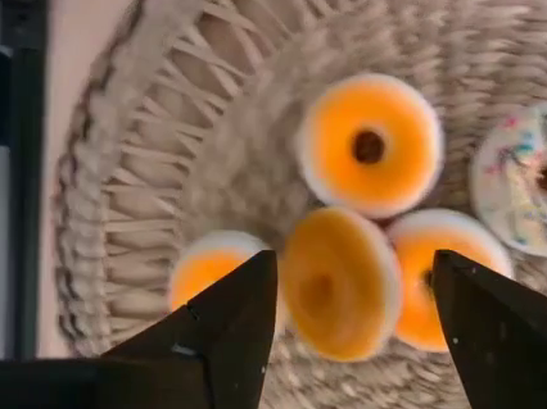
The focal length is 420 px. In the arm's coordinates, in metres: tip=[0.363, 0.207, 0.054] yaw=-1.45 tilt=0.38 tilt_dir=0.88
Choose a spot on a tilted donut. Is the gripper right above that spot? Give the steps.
Tilted donut: pixel (339, 281)
Going straight down, the gripper lands at: (375, 256)
Gap right in the picture ≈ -0.010 m
Gap up in the picture ≈ -0.008 m
Picture right, in the arm's axes = (cos(yaw), sin(yaw)) = (cos(-1.45), sin(-1.45)) = (0.121, -0.993)
Picture up, in the arm's axes = (-sin(yaw), cos(yaw)) = (0.993, 0.121)
Move = gap right · picture right + gap up · picture up = -0.010 · (0.121, -0.993) + (-0.008) · (0.993, 0.121) = (-0.009, 0.009) m
New position = tip + move = (0.363, 0.207) + (-0.009, 0.009) = (0.354, 0.216) m
Distance to move = √((-0.009)² + 0.009²) = 0.013 m
Lined up (within 0.02 m)? 0.013 < 0.02, so yes
